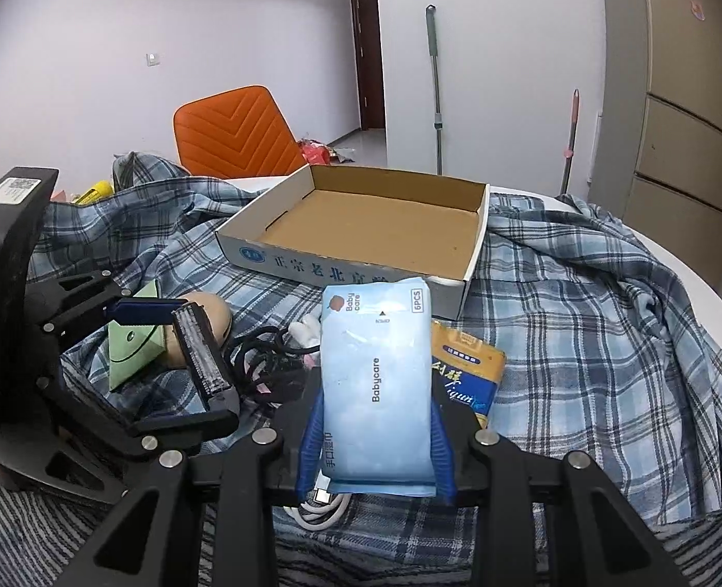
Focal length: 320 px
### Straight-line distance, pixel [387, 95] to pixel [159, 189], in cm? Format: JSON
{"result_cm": 119.9}

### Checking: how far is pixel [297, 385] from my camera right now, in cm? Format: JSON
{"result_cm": 17.9}

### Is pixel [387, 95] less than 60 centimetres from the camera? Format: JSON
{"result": false}

